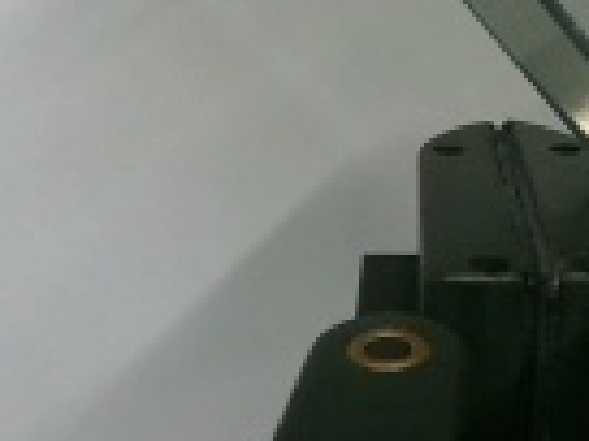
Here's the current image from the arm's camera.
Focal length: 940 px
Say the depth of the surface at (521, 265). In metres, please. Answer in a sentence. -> In camera coordinates, the surface at (521, 265) has a depth of 0.082 metres.
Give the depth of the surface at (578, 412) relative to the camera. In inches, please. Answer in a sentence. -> Seen from the camera, the surface at (578, 412) lies at a depth of 3.2 inches.
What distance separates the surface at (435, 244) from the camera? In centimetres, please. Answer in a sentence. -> The estimated depth of the surface at (435, 244) from the camera is 8.6 centimetres.
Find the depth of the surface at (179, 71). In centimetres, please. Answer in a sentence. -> The camera sees the surface at (179, 71) at a depth of 16.8 centimetres.
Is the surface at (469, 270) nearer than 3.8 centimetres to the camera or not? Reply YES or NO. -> NO.
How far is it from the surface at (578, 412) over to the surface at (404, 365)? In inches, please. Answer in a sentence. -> The direct distance between the surface at (578, 412) and the surface at (404, 365) works out to 0.7 inches.
